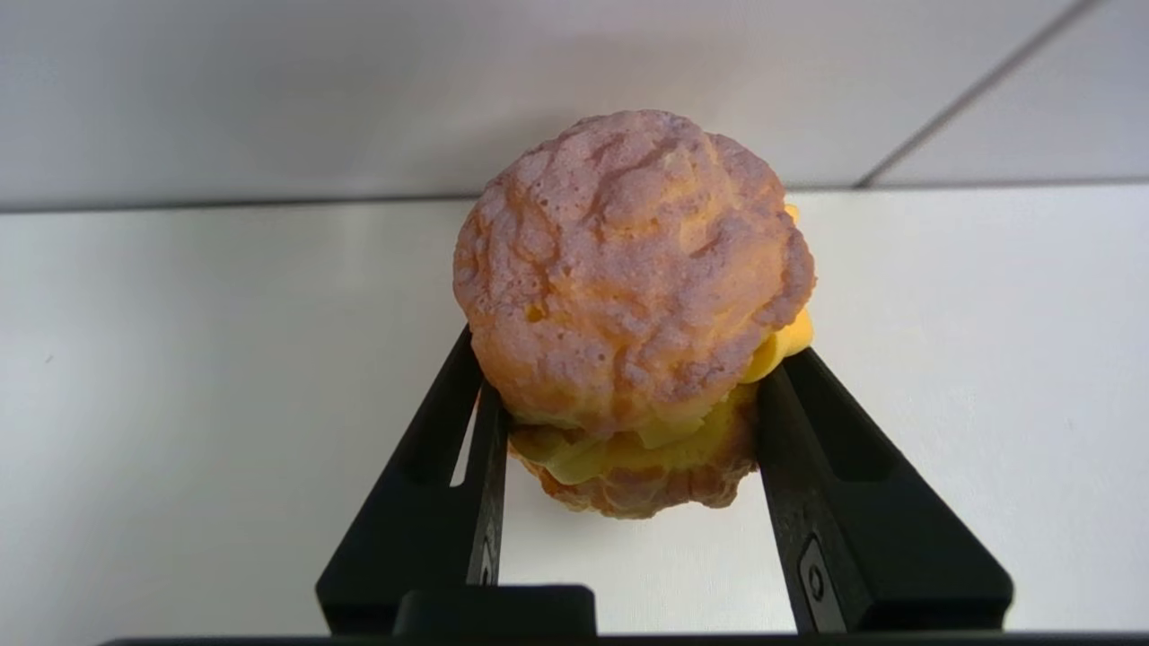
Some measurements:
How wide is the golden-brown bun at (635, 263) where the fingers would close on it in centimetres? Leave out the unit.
5.5
